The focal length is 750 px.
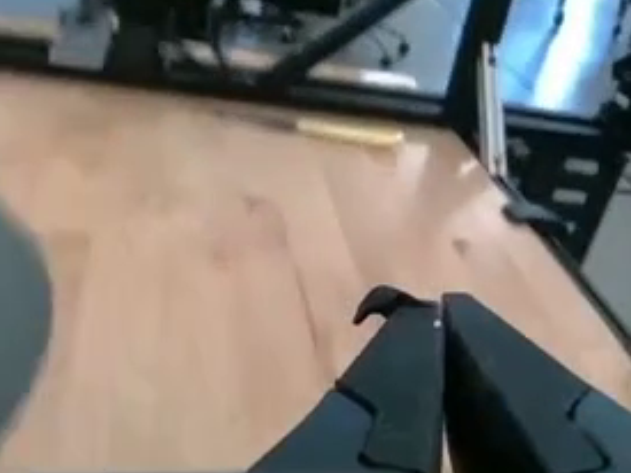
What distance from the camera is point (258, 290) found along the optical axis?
514 mm

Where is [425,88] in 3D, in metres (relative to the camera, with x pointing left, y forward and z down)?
(-0.138, 0.911, -0.185)

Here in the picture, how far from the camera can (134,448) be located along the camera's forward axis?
37.9 centimetres

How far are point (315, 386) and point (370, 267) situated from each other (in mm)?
144

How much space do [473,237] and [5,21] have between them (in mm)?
578

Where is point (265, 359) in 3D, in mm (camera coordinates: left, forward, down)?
(29, 454, 73)

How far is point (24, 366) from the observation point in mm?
111

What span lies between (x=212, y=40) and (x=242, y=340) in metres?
0.484

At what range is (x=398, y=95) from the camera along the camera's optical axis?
0.881 metres

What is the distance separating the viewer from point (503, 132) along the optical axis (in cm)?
87.0

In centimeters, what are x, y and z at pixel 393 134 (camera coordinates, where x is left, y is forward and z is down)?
(-8.6, 80.5, -11.2)

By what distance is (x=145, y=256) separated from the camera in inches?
20.55

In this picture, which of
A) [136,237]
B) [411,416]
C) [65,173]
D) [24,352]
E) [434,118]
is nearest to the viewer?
[411,416]

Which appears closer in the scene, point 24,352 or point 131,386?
point 24,352

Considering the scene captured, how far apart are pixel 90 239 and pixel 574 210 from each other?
24.94 inches

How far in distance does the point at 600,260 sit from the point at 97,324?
239.0 cm

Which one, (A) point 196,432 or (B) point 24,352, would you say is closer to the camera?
(B) point 24,352

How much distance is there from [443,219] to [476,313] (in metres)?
0.567

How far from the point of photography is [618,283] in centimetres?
243.2

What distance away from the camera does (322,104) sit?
2.693 feet

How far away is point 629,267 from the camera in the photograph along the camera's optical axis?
8.367 feet

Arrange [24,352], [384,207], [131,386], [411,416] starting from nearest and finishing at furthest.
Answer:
[411,416]
[24,352]
[131,386]
[384,207]

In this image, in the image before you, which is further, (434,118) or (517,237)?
(434,118)
